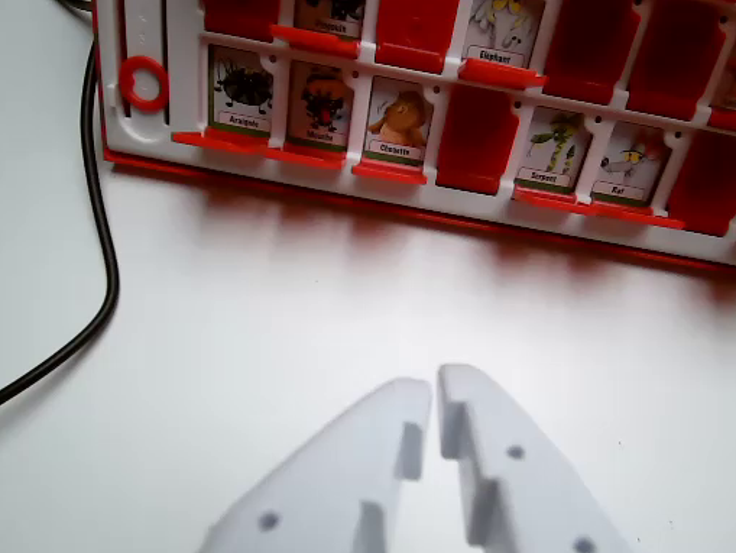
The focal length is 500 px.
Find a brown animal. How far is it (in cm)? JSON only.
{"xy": [402, 120], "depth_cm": 20.1}
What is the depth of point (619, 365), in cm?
20.5
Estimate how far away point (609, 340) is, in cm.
20.8
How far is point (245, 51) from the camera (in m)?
0.19
